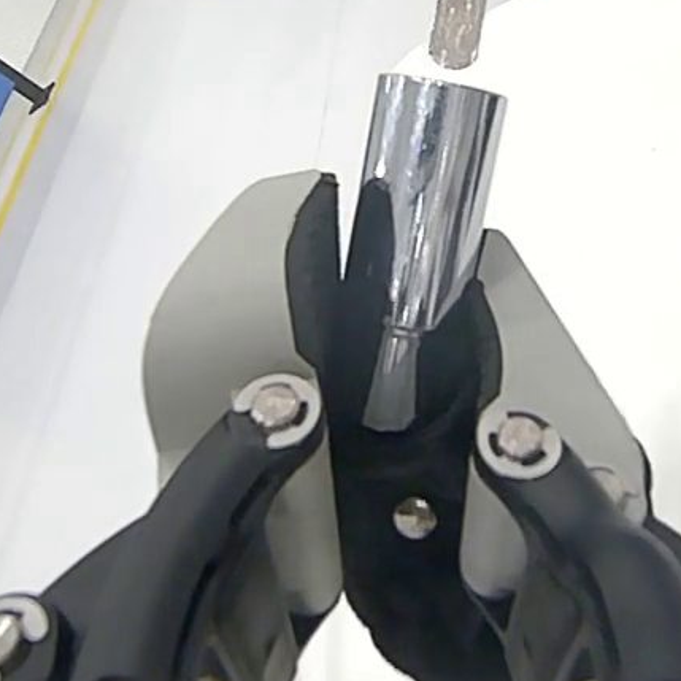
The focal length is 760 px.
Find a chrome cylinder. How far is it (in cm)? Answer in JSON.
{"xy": [429, 151], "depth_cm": 10.9}
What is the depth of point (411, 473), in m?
0.109
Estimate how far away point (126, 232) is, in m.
2.316
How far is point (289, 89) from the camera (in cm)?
213.4
